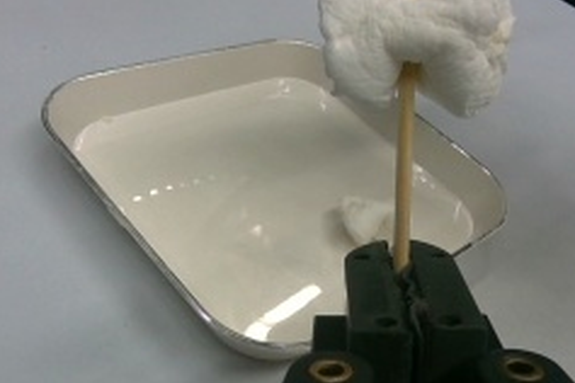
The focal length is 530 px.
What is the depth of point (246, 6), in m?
0.324
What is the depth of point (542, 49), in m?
0.403
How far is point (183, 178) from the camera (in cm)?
21.1
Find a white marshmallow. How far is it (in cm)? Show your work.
Location: (442, 30)
Edges: (326, 47), (505, 47)
Apparent size = 505 − 326 = 179 px
Actual size ≈ 3.8 cm
Distance = focal length × actual size ÷ apparent size = 530 × 3.8 ÷ 179 = 11.3 cm
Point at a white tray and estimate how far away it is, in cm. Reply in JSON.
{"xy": [214, 141], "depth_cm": 23.0}
